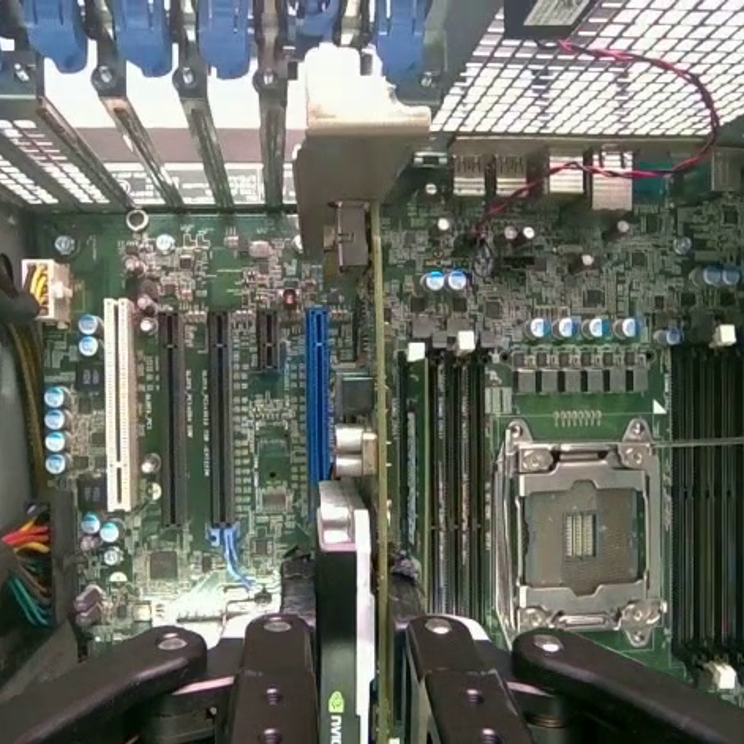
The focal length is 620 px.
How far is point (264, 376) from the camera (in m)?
0.267
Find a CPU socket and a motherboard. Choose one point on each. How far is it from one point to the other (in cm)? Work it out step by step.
CPU socket: at (575, 504), depth ~ 27.3 cm
Motherboard: at (210, 372), depth ~ 26.5 cm
Gap across the image ~ 17.0 cm
Depth gap = 27.3 - 26.5 = 0.8 cm
Distance = sqrt(gap across the image**2 + depth gap**2) = sqrt(17.0**2 + 0.8**2) = 17.0 cm
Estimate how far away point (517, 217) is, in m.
0.270
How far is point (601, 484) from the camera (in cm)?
27.2
